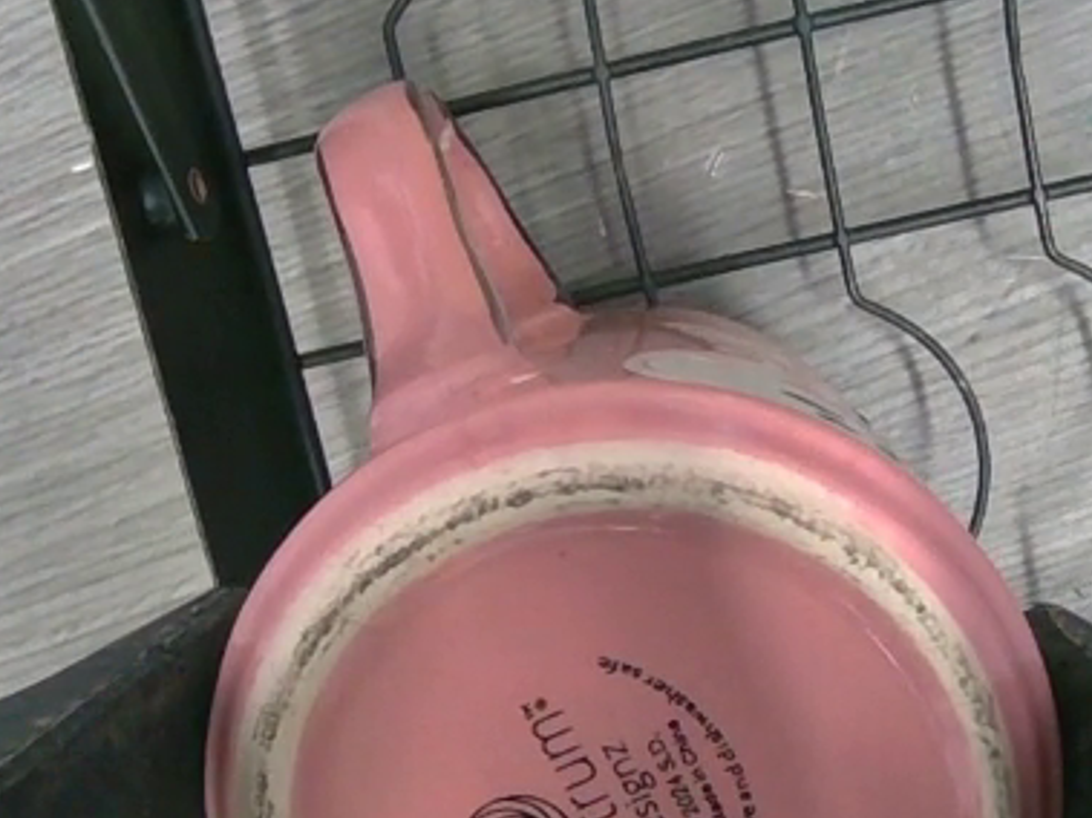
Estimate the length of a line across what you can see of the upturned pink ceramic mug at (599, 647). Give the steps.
Physical size ≈ 8.0 cm
Endpoints: (256, 581), (1057, 735)
Size in pixels = √((1057 − 256)² + (735 − 581)²) = 816 px
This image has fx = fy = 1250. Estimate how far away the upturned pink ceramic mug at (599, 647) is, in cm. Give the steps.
Distance from the camera = focal length × physical size ÷ size in pixels = 1250 × 8.0 ÷ 816 = 12.3 cm
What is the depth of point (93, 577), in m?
0.27
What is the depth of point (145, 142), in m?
0.18
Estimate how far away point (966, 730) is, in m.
0.12
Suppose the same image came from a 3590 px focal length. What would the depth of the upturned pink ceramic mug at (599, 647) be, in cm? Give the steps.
Distance from the camera = focal length × physical size ÷ size in pixels = 3590 × 8.0 ÷ 816 = 35.2 cm
